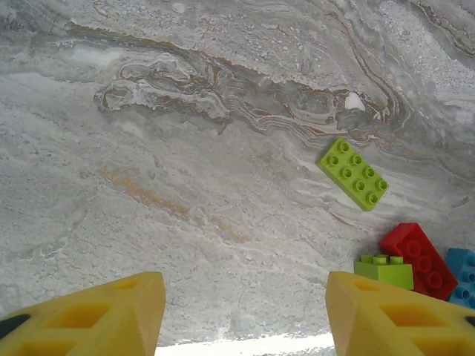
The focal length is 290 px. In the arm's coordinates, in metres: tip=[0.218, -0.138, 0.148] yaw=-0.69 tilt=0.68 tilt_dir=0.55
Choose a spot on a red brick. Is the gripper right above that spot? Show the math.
Red brick: pixel (419, 260)
Spot straight below the gripper: (200, 257)
Error right in the image ≈ 0.181 m
Error up in the image ≈ -0.005 m
Image right, in the arm's axes = (cos(yaw), sin(yaw)) = (cos(-0.69), sin(-0.69)) = (0.771, -0.637)
Image up, in the arm's axes = (-sin(yaw), cos(yaw)) = (0.637, 0.771)
Move = error right × image right + error up × image up = 0.181 × (0.771, -0.637) + (-0.005) × (0.637, 0.771) = (0.136, -0.119) m
Goal = tip + move = (0.218, -0.138) + (0.136, -0.119) = (0.354, -0.257) m
Length of the move = √(0.136² + (-0.119)²) = 0.181 m
Lined up (within 0.02 m)? 0.181 ≥ 0.02, so no
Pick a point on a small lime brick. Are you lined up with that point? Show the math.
Small lime brick: pixel (384, 270)
Spot straight below the gripper: (200, 257)
Error right in the image ≈ 0.137 m
Error up in the image ≈ -0.010 m
Image right, in the arm's axes = (cos(yaw), sin(yaw)) = (cos(-0.69), sin(-0.69)) = (0.771, -0.637)
Image up, in the arm's axes = (-sin(yaw), cos(yaw)) = (0.637, 0.771)
Move = error right × image right + error up × image up = 0.137 × (0.771, -0.637) + (-0.010) × (0.637, 0.771) = (0.099, -0.095) m
Goal = tip + move = (0.218, -0.138) + (0.099, -0.095) = (0.317, -0.233) m
Length of the move = √(0.099² + (-0.095)²) = 0.137 m
Lined up (within 0.02 m)? 0.137 ≥ 0.02, so no
